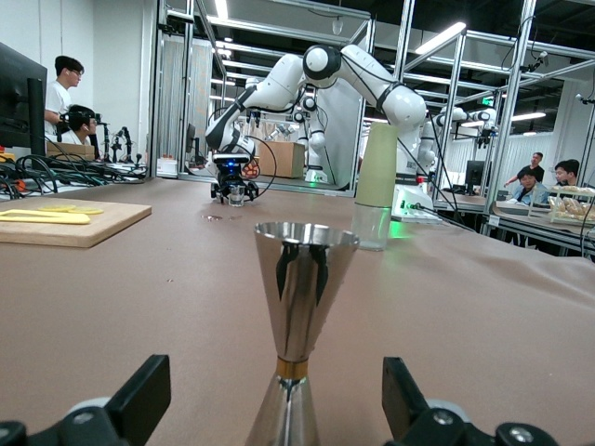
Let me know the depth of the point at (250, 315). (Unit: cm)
Its depth is about 34.0 centimeters.
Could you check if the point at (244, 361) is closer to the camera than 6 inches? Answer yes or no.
No
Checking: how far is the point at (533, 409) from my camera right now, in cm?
The camera is 23.9 centimeters from the point at (533, 409).
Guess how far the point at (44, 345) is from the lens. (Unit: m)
0.252 meters.
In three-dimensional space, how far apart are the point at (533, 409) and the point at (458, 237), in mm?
~763 millimeters
